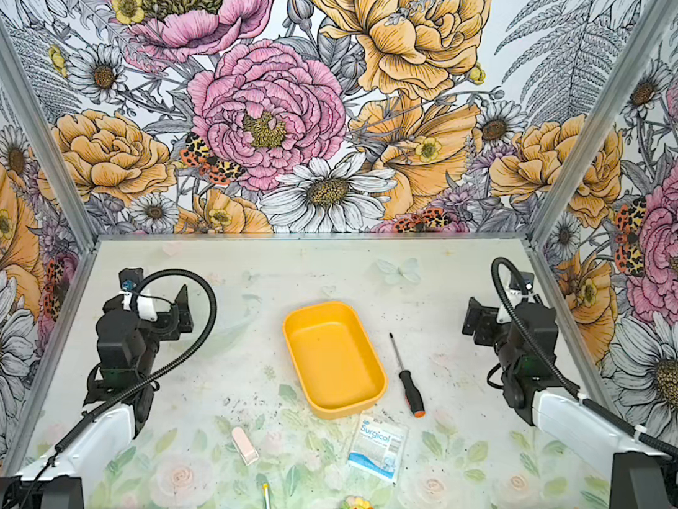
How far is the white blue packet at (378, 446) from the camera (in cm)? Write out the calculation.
Edge pixels: (371, 473), (385, 419)
True span ≈ 10.4 cm
Apparent span = sqrt((385 - 371)^2 + (473 - 419)^2) = 56 px
Focal length ≈ 470 px
Distance from the camera = focal length * true span / apparent span = 470 * 10.4 / 56 = 87.3 cm
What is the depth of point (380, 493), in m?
0.835
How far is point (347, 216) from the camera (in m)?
1.239
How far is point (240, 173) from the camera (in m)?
1.126
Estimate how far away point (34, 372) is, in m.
1.034
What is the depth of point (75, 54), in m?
0.914
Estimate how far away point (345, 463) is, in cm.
86.3
